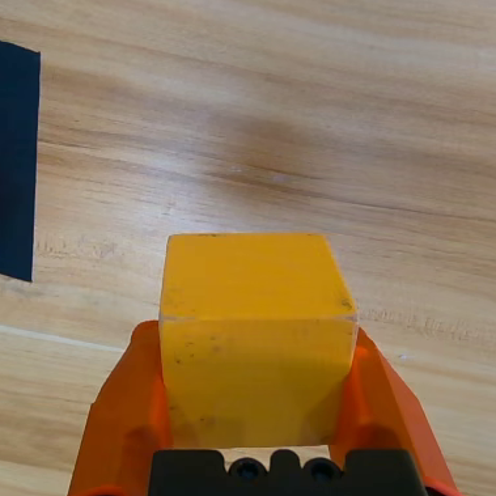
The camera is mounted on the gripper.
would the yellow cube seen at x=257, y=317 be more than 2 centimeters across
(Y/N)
Y
